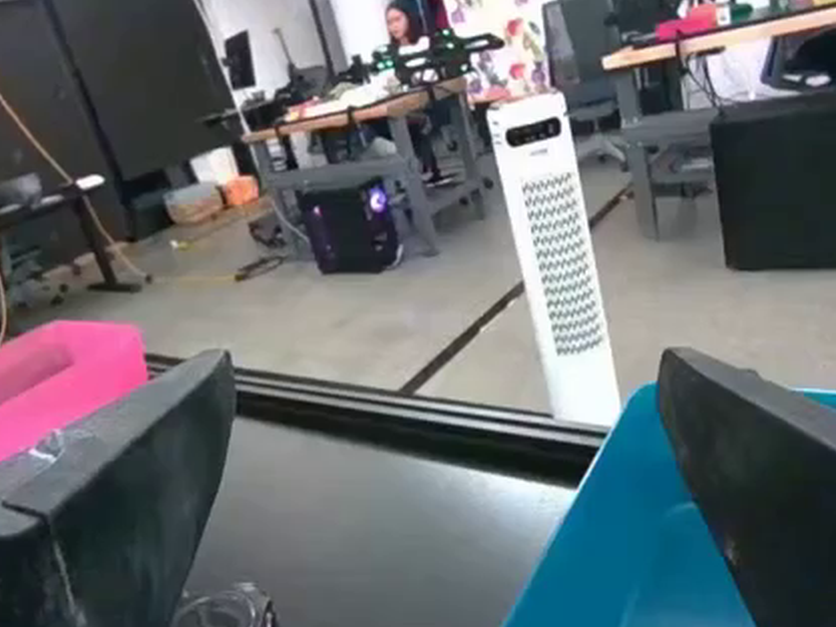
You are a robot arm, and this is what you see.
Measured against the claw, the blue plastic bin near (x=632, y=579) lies right.
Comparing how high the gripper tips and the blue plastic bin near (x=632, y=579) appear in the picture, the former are higher.
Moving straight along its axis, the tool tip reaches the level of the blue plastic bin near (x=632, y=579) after 12 centimeters.
